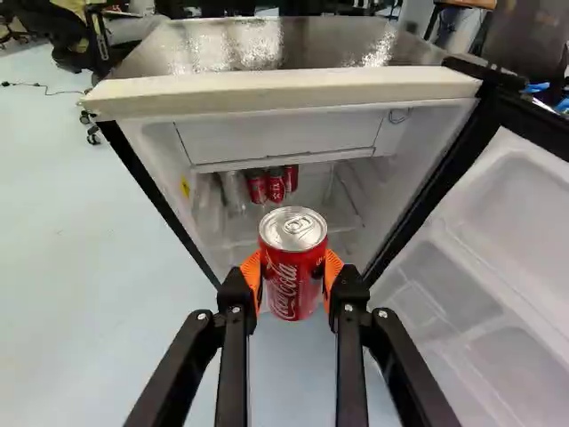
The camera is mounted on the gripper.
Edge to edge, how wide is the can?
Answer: 0.041m
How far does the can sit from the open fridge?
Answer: 0.195m
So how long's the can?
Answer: 0.085m
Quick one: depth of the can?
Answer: 0.143m
